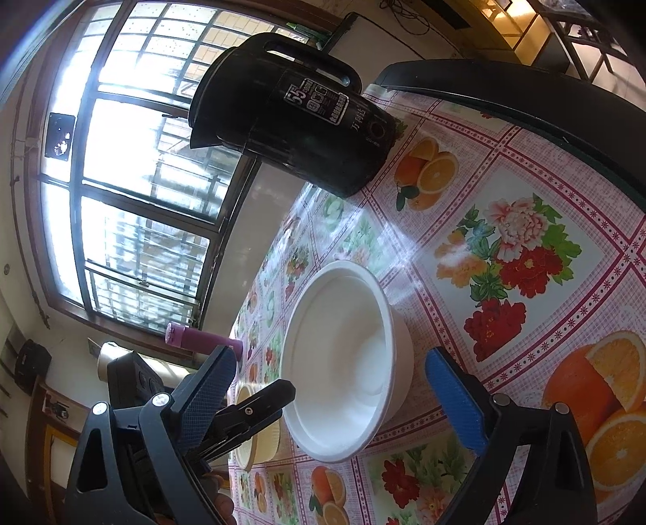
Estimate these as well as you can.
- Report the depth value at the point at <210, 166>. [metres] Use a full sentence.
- In this image, the depth of the point at <210, 166> is roughly 1.135 metres.
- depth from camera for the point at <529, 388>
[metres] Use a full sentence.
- In camera coordinates, the point at <529, 388> has a depth of 0.086 metres.
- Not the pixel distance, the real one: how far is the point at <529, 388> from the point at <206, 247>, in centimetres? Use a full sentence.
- The distance of the point at <529, 388> from the point at <206, 247> is about 162.9 centimetres.
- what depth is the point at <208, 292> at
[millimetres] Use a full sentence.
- From where the picture was taken, the point at <208, 292> is about 1490 millimetres away.
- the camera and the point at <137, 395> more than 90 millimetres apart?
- Yes.
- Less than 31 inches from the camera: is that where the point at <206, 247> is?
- No.
